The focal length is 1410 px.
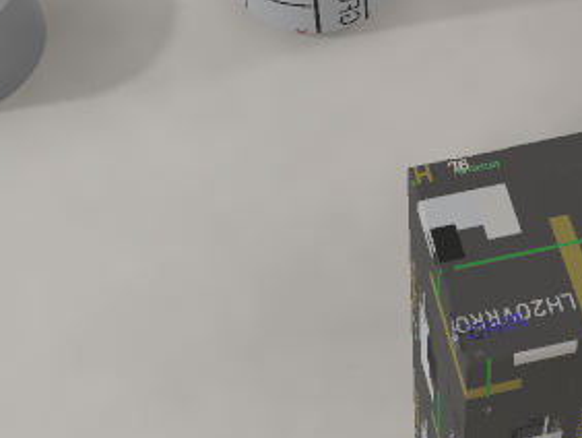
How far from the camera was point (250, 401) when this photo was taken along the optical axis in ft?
1.834

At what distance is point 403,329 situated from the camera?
57.1 cm

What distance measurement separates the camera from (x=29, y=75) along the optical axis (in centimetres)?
66.0

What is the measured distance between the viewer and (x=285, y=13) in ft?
2.118

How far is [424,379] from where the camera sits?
1.344ft

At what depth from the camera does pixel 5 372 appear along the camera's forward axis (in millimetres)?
576
